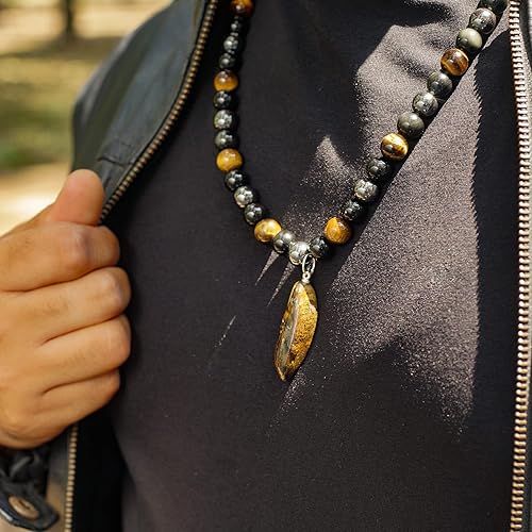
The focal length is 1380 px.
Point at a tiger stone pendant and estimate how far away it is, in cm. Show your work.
Position in the image: (297, 323)
Edge pixels: (284, 380), (312, 256)
Apparent span = sqrt((312 - 284)^2 + (380 - 256)^2) = 127 px
True span: about 4.7 cm
Distance from the camera = focal length * true span / apparent span = 1380 * 4.7 / 127 = 51.1 cm
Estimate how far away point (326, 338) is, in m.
0.510
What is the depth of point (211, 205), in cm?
56.3
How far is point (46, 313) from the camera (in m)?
0.558
